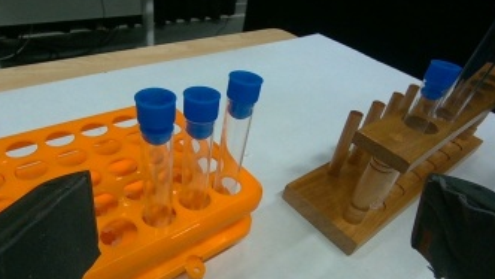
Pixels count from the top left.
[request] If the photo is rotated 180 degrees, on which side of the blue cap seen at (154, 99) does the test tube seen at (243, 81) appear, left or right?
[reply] Left
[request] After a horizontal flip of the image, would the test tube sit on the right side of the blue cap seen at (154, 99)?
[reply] No
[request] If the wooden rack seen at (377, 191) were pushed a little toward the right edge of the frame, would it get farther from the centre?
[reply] Yes
